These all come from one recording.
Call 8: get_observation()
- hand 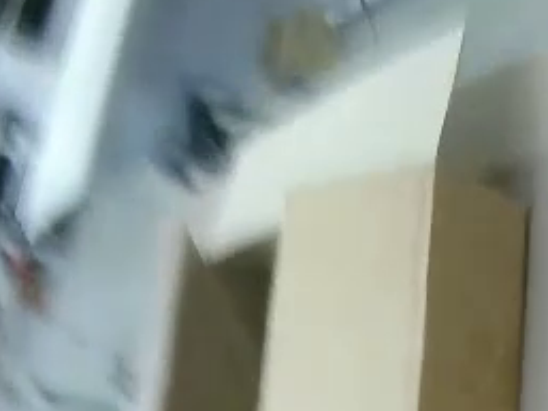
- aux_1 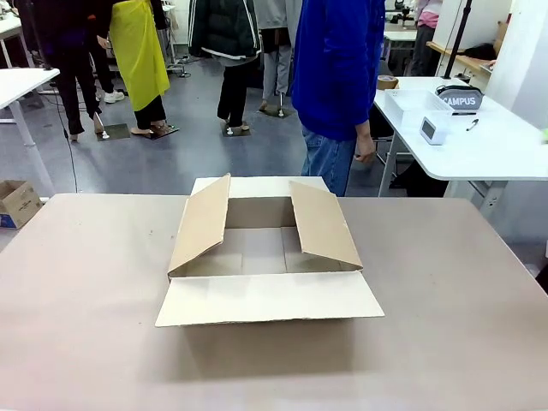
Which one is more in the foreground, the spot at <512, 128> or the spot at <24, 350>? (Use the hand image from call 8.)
The spot at <512, 128> is the nearer one.
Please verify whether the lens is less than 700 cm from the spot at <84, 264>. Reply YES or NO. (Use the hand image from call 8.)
YES
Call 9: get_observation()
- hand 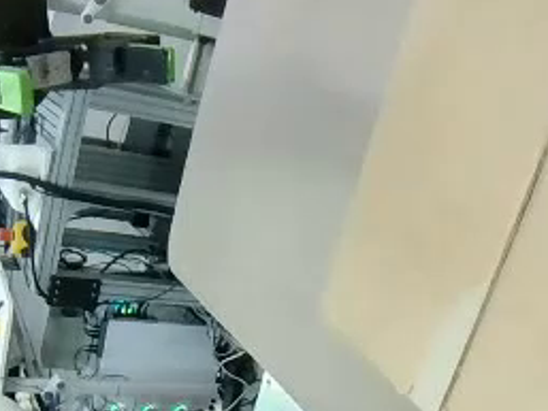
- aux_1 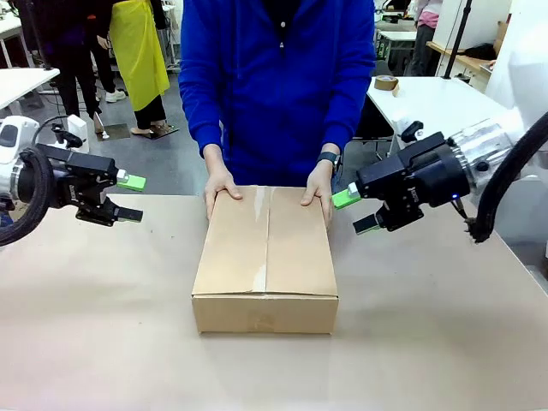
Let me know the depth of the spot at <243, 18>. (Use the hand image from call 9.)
Close to 81.3 cm.
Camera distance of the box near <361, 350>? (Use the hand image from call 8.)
I'd say 49.7 cm.
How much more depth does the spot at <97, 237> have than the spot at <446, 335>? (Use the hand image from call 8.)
The gap is 410.1 cm.
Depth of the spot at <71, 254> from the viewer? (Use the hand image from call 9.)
Estimated at 222.8 cm.
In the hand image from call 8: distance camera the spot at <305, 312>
It's about 53.8 cm away.
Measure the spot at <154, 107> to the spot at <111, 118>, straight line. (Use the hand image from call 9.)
approx 18.0 cm
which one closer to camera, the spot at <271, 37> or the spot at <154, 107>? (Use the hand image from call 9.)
The closer one is the spot at <271, 37>.
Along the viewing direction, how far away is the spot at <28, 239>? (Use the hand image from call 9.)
The depth is 212.9 cm.
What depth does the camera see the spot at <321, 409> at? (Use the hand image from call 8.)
Its depth is about 50.0 cm.
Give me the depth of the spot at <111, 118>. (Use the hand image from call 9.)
Its depth is about 241.9 cm.
